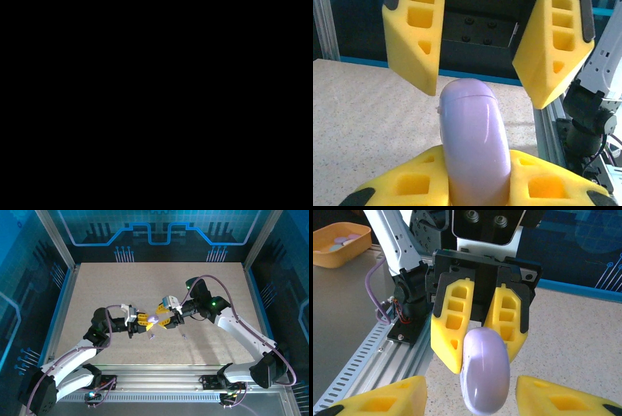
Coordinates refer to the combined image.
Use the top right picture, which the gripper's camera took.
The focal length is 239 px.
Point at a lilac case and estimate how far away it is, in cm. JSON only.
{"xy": [474, 150], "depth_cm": 6.5}
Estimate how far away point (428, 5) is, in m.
0.103
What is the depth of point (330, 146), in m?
0.448
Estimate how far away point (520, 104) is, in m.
0.631
